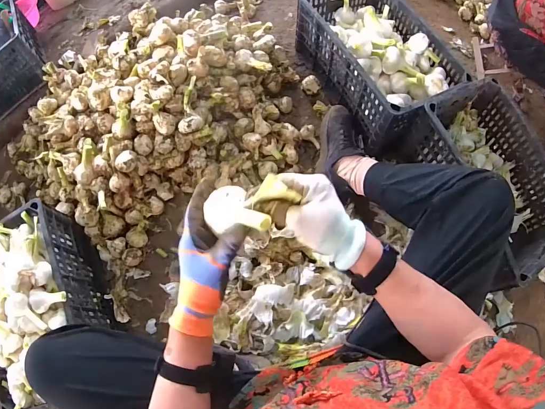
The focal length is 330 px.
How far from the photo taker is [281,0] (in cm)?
105.3

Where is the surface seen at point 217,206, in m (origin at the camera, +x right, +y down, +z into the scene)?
(-0.063, 0.002, 0.376)

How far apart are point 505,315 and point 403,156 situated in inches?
20.04

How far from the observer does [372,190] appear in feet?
2.200

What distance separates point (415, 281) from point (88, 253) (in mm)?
710

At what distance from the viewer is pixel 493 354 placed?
231mm

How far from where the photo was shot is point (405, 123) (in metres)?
0.730

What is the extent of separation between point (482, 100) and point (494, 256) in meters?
0.504

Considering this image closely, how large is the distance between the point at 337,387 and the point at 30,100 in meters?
1.106

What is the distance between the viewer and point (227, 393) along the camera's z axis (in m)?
0.385

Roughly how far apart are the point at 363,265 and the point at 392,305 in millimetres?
65

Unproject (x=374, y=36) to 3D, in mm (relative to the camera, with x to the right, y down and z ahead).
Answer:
(267, -405, 713)

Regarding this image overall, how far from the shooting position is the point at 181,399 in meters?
0.317

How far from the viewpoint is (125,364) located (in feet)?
1.071

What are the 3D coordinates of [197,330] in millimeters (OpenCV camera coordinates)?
(-81, 143, 347)

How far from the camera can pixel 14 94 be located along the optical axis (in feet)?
2.468

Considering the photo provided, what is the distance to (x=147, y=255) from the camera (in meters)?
0.735
